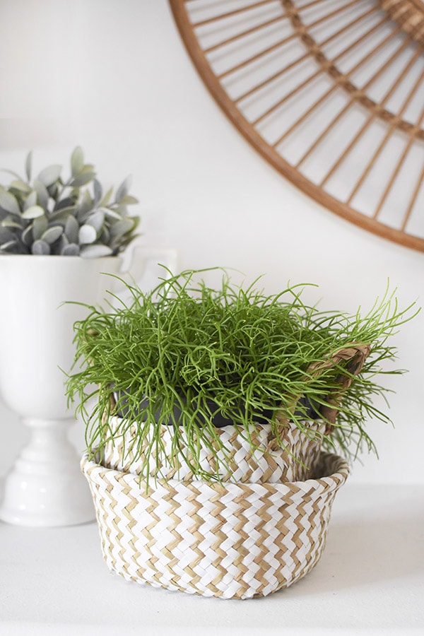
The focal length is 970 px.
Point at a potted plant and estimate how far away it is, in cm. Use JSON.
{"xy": [222, 429], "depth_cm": 76.9}
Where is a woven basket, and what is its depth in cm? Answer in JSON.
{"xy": [213, 529], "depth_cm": 75.9}
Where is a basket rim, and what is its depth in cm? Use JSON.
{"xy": [229, 487], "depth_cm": 75.7}
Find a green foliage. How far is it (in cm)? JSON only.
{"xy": [225, 366], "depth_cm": 79.1}
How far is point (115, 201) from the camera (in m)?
1.018
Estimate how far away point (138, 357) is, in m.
0.793
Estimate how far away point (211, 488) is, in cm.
75.6
